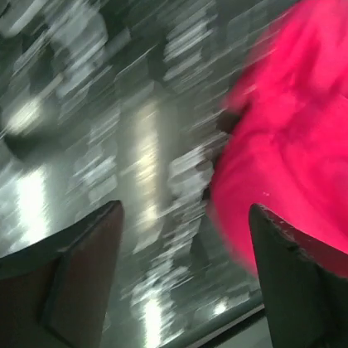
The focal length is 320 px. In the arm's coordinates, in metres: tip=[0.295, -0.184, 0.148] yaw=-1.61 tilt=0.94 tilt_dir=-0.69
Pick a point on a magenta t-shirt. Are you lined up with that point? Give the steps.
Magenta t-shirt: pixel (338, 132)
Spot straight below the gripper: (83, 172)
Offset right in the image ~ 0.256 m
Offset up in the image ~ 0.026 m
Image right, in the arm's axes = (cos(yaw), sin(yaw)) = (cos(-1.61), sin(-1.61)) = (-0.039, -0.999)
Image up, in the arm's axes = (-sin(yaw), cos(yaw)) = (0.999, -0.039)
Move = offset right * image right + offset up * image up = 0.256 * (-0.039, -0.999) + 0.026 * (0.999, -0.039) = (0.016, -0.257) m
Goal = tip + move = (0.295, -0.184) + (0.016, -0.257) = (0.311, -0.441) m
Length of the move = sqrt(0.016**2 + (-0.257)**2) = 0.257 m
Lined up (within 0.02 m)? 0.257 >= 0.02, so no
